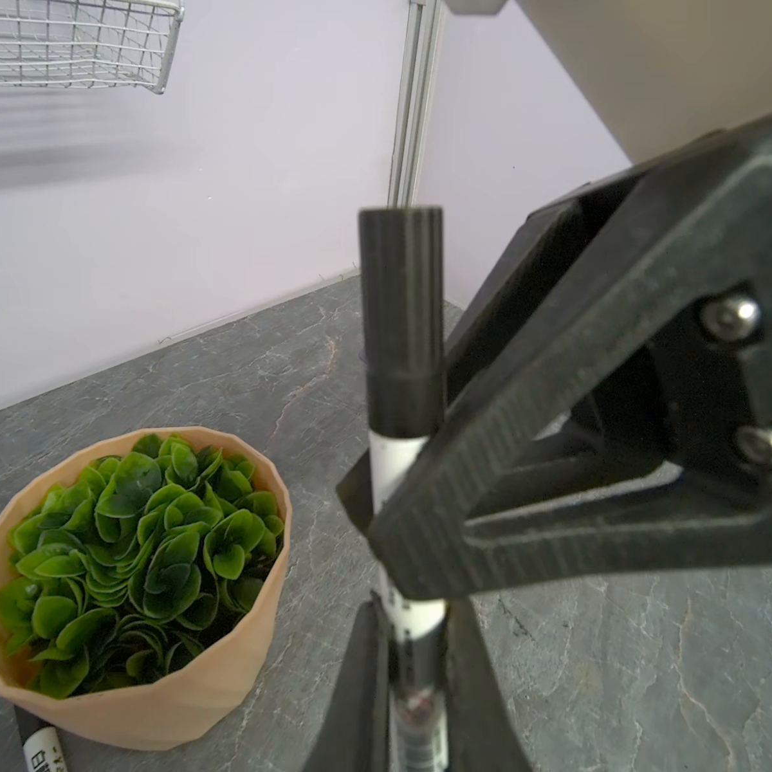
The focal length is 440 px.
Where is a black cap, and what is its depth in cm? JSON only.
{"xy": [400, 234], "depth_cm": 6.1}
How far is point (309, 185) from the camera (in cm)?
61.0
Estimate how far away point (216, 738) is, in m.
0.253
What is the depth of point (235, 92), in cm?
47.9
